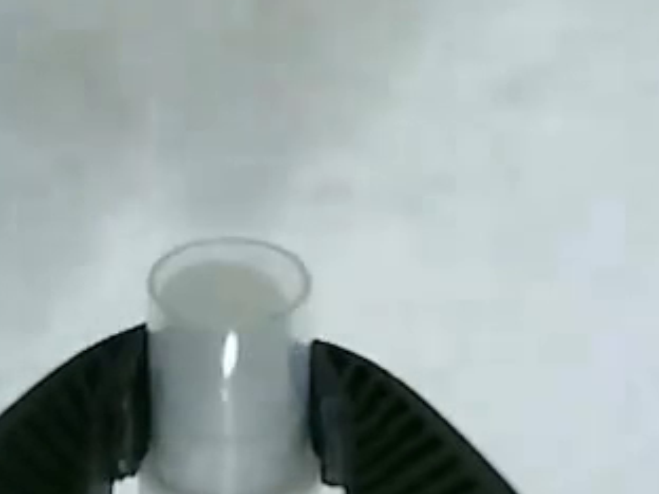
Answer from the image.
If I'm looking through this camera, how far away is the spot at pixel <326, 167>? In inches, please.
6.2 inches
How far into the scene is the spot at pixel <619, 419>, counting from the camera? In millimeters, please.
201 millimeters
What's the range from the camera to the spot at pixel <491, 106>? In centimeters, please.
16.0 centimeters
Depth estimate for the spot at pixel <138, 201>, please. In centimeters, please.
14.9 centimeters
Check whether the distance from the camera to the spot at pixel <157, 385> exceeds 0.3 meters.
no
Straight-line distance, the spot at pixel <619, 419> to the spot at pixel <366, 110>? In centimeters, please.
9.2 centimeters
